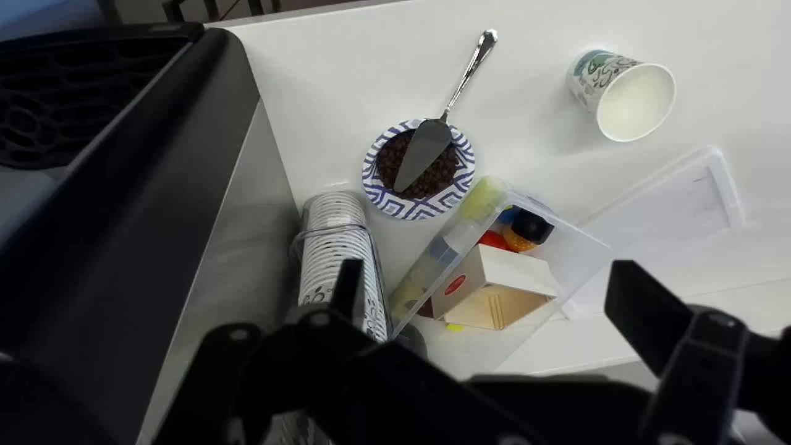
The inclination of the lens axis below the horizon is 54°.
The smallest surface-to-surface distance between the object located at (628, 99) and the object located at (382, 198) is 139 mm.
